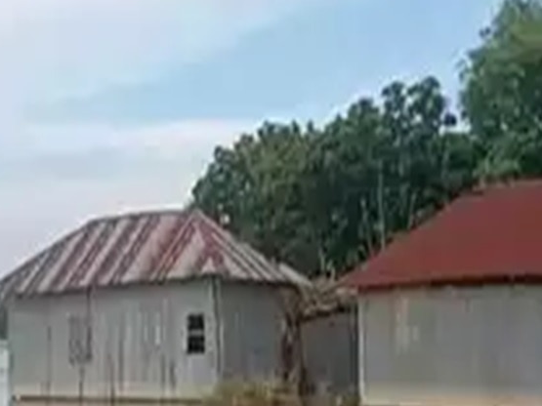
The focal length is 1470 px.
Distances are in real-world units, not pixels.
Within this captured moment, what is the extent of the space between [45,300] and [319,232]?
552 inches

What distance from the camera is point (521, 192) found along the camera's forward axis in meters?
27.8

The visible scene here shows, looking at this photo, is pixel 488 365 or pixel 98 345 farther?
pixel 98 345

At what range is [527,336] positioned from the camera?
25250 mm

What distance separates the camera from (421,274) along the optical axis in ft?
87.2

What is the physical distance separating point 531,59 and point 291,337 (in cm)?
1670

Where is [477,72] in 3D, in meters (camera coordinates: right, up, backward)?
(6.87, 4.34, -49.42)

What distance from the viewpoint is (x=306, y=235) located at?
1862 inches

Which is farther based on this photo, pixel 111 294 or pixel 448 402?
pixel 111 294

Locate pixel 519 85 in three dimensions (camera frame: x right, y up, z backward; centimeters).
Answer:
(748, 354, -4468)

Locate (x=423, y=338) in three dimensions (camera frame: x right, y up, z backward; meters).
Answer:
(2.76, -2.45, -26.66)

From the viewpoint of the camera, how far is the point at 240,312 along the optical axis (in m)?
32.4

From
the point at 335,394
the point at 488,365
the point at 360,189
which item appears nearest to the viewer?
the point at 488,365

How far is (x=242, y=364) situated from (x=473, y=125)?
1758 cm

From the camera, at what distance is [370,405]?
27612mm

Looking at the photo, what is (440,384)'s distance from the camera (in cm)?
2640

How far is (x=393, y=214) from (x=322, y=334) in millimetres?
12040

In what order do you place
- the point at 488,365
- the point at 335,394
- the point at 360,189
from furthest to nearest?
the point at 360,189 > the point at 335,394 > the point at 488,365

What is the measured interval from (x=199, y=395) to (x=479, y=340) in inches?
323

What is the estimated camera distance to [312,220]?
47100mm

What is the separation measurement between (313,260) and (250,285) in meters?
14.9

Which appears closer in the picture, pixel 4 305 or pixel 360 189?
pixel 4 305

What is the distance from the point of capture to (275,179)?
48.3 meters
